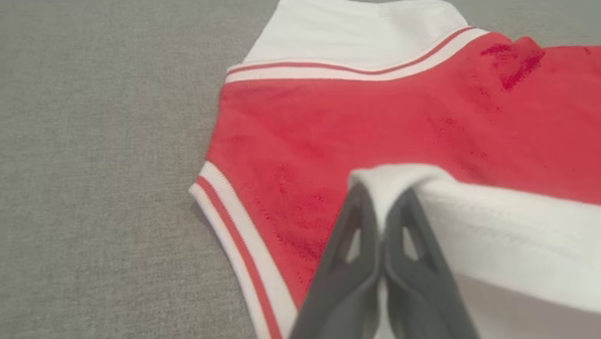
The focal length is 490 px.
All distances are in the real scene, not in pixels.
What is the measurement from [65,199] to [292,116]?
0.097 metres

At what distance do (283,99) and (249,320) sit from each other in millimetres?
110

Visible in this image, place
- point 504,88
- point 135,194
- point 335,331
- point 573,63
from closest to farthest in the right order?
point 335,331
point 135,194
point 504,88
point 573,63

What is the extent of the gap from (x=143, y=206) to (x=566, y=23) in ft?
1.071

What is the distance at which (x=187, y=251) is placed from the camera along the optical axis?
0.621ft

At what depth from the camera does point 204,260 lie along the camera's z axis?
0.187 metres

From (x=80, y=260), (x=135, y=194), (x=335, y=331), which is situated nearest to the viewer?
(x=335, y=331)

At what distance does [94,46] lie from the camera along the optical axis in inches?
11.07

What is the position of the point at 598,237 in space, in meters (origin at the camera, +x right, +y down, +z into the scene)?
(0.074, 0.017, 0.113)

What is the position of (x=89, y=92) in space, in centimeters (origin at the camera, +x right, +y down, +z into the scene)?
(-9.8, -3.7, 25.1)

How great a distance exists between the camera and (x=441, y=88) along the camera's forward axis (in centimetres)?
24.8

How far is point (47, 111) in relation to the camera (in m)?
0.240

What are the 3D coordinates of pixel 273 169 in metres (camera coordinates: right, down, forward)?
(-0.011, 0.000, 0.213)

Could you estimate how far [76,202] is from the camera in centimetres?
20.4

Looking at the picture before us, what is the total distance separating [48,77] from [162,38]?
0.062m

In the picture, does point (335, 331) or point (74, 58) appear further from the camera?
point (74, 58)

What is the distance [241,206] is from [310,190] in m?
0.028

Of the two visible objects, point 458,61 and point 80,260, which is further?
point 458,61

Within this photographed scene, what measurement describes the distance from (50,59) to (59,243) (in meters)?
0.120

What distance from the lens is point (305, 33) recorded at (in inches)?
11.73

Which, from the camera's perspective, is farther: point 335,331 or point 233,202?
point 233,202

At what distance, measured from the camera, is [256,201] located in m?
0.202

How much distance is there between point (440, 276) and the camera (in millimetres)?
77
